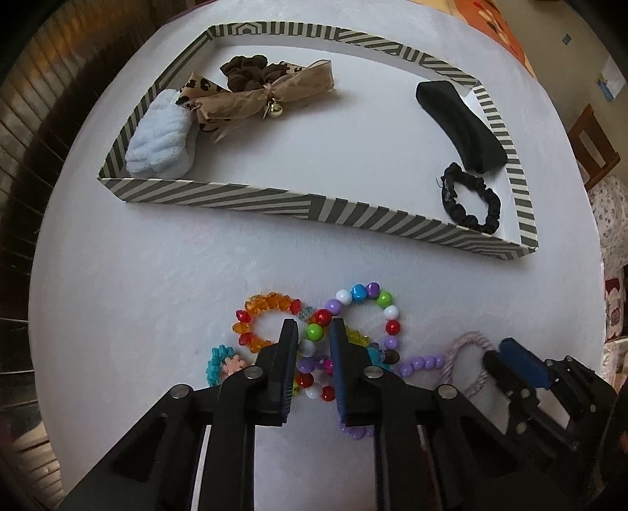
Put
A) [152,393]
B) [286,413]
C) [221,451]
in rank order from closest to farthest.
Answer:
[221,451], [286,413], [152,393]

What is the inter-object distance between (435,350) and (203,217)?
0.585 ft

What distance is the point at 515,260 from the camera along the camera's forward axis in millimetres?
168

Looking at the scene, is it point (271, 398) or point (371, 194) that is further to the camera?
point (371, 194)

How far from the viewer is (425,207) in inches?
6.40

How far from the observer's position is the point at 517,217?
15.4 cm

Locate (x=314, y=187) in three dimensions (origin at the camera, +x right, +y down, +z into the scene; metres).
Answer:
(0.000, -0.051, 0.155)

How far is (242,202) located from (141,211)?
84 millimetres

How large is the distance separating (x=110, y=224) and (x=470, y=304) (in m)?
0.28

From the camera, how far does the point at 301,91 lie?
154mm

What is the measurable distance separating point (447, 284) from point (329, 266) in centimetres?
8.7

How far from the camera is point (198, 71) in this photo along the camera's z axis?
0.17 meters

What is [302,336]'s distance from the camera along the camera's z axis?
132 millimetres

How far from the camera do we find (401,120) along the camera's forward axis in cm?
18.1

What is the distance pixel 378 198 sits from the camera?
0.522 feet

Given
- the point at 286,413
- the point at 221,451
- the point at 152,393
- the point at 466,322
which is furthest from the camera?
the point at 466,322

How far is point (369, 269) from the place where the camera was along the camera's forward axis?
148mm

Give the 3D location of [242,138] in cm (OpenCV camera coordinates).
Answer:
(-5.4, -9.3, 15.8)

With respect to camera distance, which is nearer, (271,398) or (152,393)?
(271,398)

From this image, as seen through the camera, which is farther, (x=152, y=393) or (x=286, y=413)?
(x=152, y=393)

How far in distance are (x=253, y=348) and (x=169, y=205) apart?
0.364 feet

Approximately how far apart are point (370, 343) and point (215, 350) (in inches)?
3.52

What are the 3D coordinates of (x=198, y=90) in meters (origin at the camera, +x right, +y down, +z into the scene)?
(-0.076, -0.114, 0.115)
